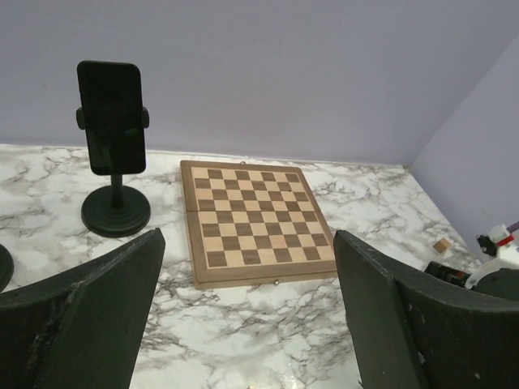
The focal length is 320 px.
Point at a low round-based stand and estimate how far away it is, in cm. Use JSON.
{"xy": [116, 211], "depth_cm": 54.4}
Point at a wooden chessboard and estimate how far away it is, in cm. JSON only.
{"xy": [258, 230], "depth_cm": 60.2}
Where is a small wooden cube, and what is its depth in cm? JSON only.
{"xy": [442, 245], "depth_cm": 75.1}
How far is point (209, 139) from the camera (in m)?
0.729
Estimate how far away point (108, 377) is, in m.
0.097
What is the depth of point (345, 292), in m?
0.132
